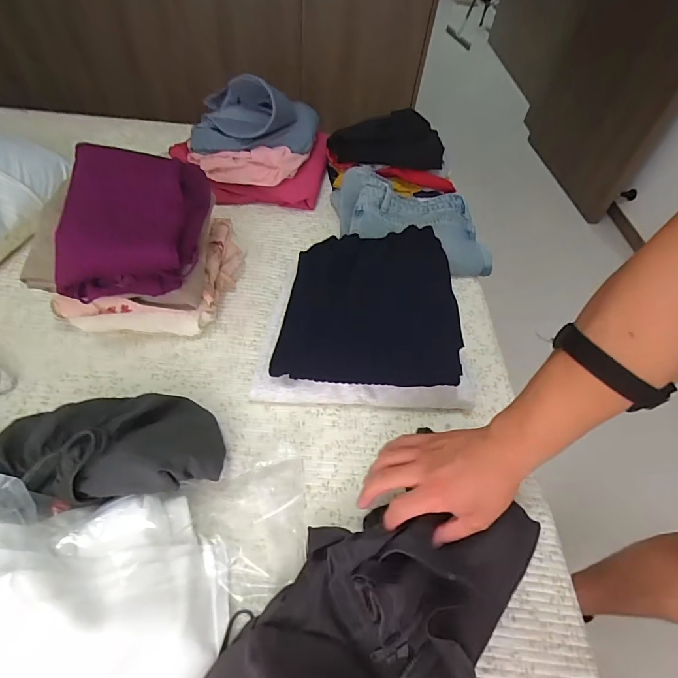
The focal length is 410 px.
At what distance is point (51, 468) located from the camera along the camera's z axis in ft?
1.415

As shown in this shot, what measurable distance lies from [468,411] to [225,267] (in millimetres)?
448

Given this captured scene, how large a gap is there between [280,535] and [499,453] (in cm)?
26.0

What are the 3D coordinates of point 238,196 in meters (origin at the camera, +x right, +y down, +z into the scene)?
(-0.210, -0.297, 0.848)

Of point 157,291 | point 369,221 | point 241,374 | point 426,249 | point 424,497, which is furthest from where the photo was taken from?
point 369,221

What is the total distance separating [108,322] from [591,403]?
63.2cm

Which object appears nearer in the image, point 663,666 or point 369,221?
point 369,221

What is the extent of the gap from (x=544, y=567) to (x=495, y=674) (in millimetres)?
129

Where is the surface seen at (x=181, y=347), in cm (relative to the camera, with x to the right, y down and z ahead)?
(-24.6, 1.3, 63.1)

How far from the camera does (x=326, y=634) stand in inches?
15.01

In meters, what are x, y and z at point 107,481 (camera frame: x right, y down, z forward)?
(-0.241, 0.148, 0.422)

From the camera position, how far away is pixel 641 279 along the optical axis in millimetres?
299

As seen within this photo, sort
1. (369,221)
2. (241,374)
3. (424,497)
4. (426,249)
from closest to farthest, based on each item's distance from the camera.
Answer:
(424,497), (241,374), (426,249), (369,221)

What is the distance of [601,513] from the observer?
3.710ft

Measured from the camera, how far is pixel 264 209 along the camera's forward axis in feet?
2.837

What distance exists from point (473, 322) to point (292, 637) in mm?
532

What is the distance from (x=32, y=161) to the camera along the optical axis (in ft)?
2.459

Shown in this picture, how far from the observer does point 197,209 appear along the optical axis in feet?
1.944

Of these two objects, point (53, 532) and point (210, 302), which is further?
point (210, 302)

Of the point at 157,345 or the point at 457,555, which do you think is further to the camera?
the point at 157,345

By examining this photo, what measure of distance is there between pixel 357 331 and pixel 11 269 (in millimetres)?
610

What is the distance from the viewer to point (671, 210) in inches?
69.64

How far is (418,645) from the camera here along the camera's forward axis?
0.375m
